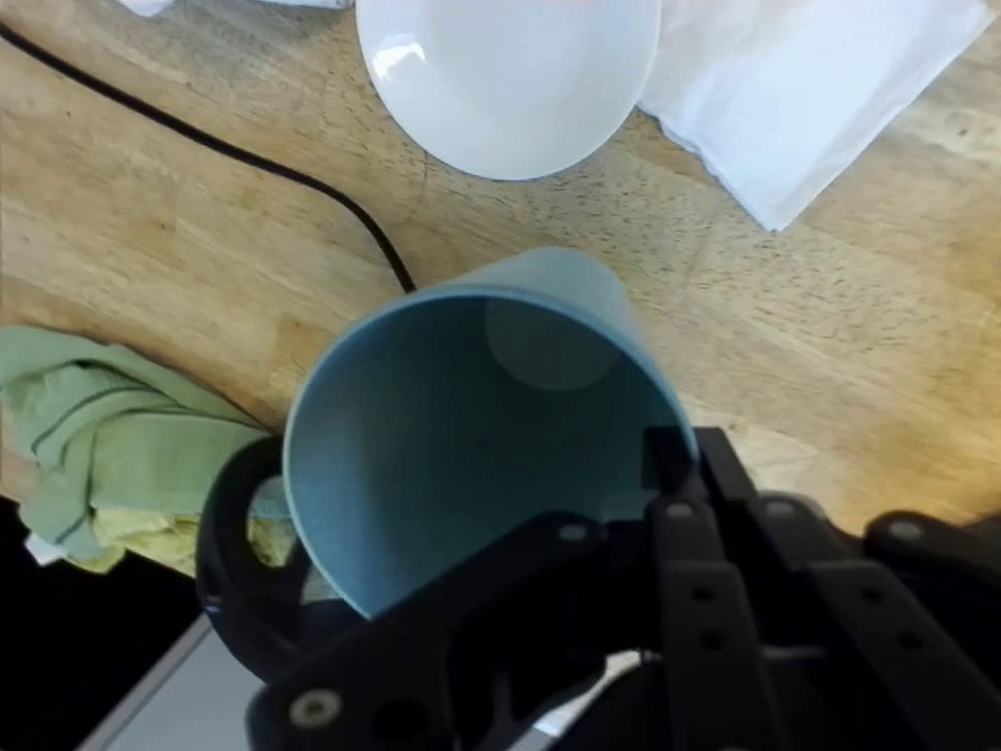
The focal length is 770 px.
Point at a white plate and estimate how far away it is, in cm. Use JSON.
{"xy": [509, 76], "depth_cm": 43.5}
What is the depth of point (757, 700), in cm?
7.7
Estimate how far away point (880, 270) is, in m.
0.439
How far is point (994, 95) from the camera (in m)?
0.390
